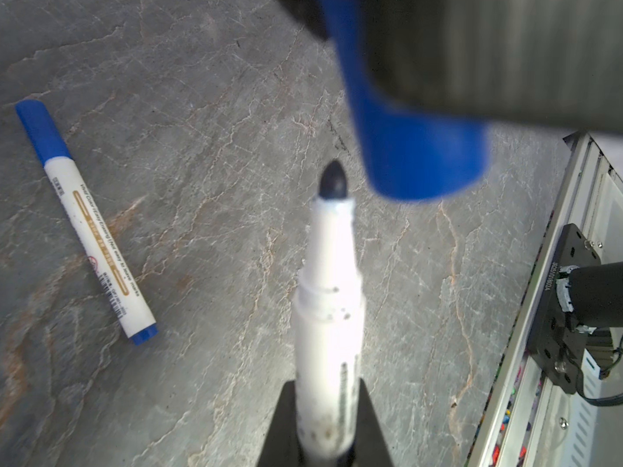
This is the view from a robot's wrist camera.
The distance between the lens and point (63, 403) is 5.8 in.
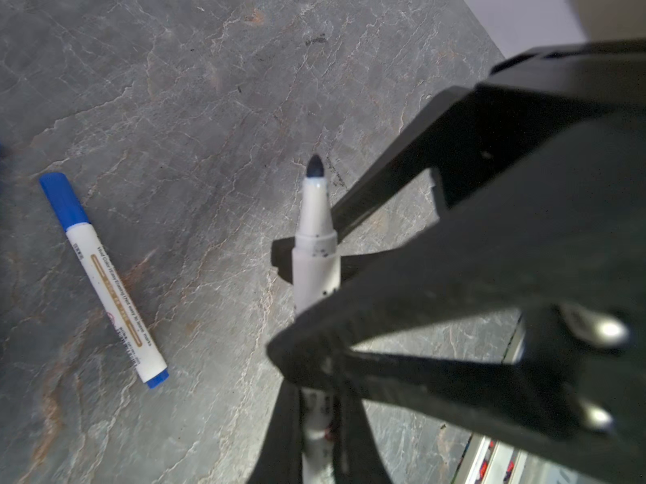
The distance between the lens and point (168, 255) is 7.3 in.
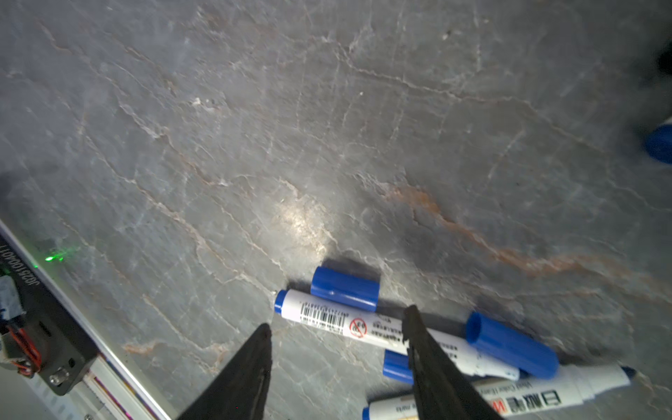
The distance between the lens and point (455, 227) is 4.4 in.
